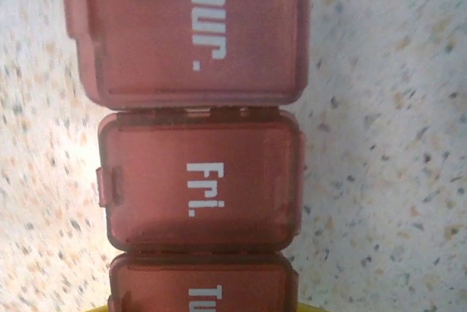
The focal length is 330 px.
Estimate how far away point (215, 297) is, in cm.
6.7
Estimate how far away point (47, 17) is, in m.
0.112
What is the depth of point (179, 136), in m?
0.061
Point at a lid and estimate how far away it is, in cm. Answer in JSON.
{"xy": [195, 180], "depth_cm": 6.3}
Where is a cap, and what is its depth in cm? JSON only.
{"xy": [188, 311], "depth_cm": 6.8}
